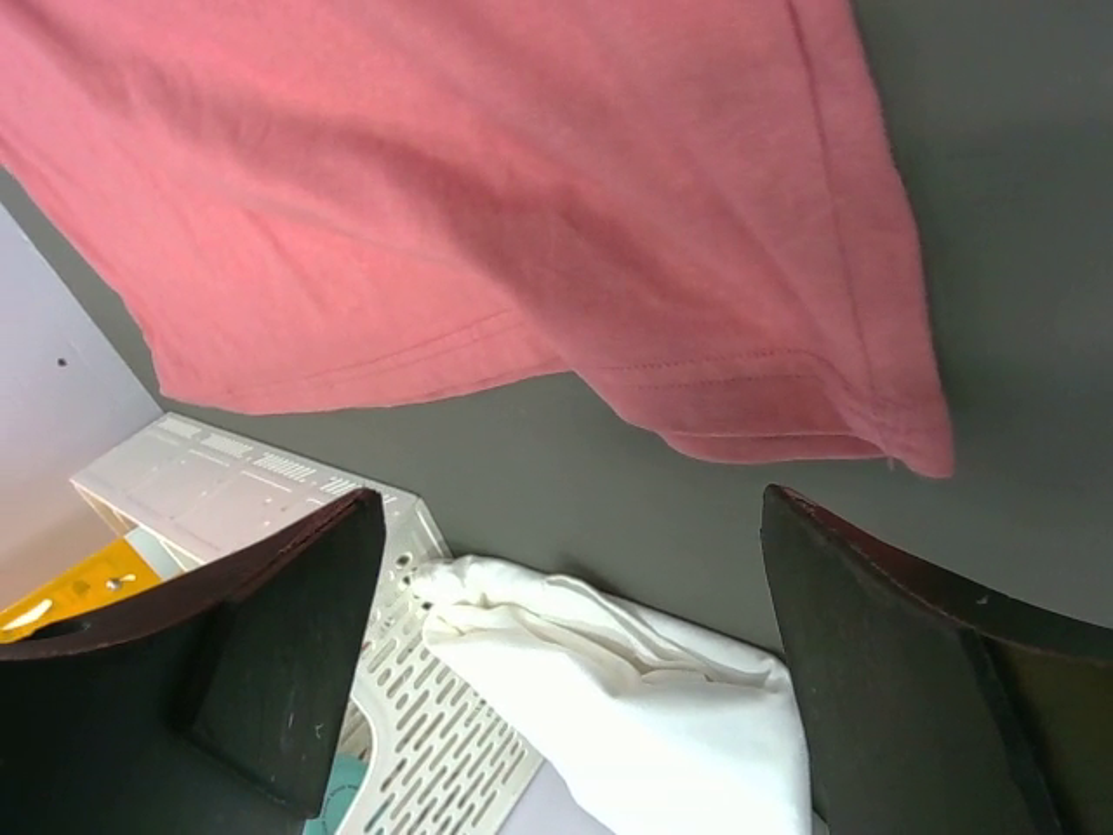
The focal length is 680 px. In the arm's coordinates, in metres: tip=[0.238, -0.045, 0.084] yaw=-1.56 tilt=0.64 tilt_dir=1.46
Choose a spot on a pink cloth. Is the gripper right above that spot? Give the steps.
Pink cloth: pixel (341, 200)
Spot straight below the gripper: (690, 375)
Error right in the picture: about -0.117 m
Error up in the picture: about 0.019 m
Picture right, in the arm's axes = (cos(yaw), sin(yaw)) = (cos(-1.56), sin(-1.56)) = (0.011, -1.000)
Picture up, in the arm's axes = (-sin(yaw), cos(yaw)) = (1.000, 0.011)
Move = error right * picture right + error up * picture up = -0.117 * (0.011, -1.000) + 0.019 * (1.000, 0.011) = (0.018, 0.117) m
New position = tip + move = (0.238, -0.045) + (0.018, 0.117) = (0.256, 0.072) m
Length of the move = sqrt(0.018^2 + 0.117^2) = 0.118 m
Lined up (within 0.02 m)? 0.118 >= 0.02, so no
